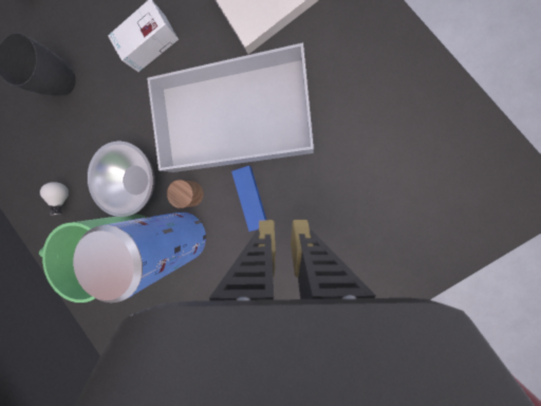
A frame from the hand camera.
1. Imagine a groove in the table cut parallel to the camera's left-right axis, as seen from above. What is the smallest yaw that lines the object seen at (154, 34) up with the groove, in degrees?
30
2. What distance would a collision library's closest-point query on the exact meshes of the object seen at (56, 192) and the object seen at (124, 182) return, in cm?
6.3
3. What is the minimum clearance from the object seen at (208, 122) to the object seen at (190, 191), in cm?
1.5
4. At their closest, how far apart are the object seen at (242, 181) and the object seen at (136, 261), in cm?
6.0
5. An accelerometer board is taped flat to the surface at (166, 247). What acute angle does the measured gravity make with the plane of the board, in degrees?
0
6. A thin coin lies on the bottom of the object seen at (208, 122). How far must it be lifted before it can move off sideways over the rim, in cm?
2.6
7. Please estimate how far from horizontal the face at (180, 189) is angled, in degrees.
0
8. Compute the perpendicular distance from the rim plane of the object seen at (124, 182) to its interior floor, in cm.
2.6
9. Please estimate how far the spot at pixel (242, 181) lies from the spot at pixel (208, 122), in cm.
9.0
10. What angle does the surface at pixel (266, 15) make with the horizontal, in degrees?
0
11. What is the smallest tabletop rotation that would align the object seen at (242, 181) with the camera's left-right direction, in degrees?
74
